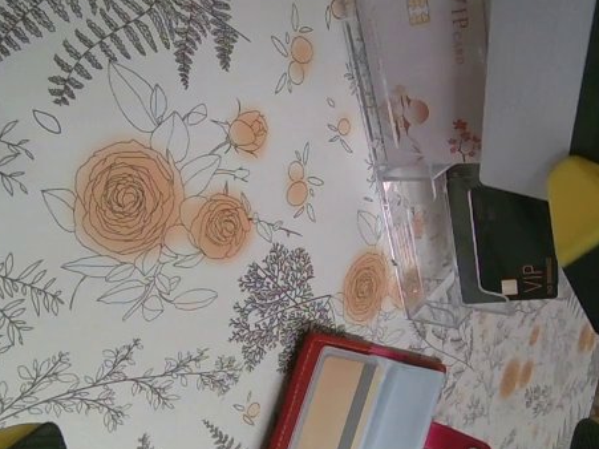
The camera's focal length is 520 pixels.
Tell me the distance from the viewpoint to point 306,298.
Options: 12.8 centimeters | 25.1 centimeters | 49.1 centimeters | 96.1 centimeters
25.1 centimeters
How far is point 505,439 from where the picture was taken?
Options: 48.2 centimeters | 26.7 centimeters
48.2 centimeters
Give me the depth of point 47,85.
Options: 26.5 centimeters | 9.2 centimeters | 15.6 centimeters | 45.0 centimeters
15.6 centimeters
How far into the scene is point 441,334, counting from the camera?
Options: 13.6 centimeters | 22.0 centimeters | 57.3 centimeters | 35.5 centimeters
35.5 centimeters
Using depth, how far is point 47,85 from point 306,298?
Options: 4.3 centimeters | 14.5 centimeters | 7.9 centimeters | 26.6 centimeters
14.5 centimeters
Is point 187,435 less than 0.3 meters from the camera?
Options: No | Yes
Yes
